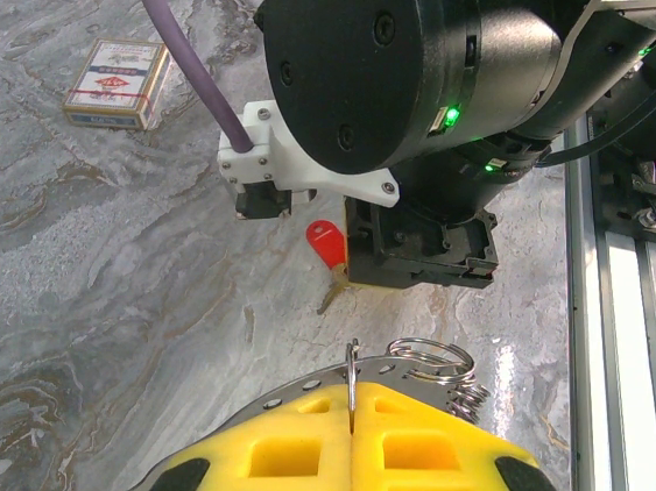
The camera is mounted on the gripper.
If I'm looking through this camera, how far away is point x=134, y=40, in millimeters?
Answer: Estimated at 389 millimeters.
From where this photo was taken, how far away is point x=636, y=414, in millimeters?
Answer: About 262 millimeters.
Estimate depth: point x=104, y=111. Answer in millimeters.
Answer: Depth: 345 millimeters.
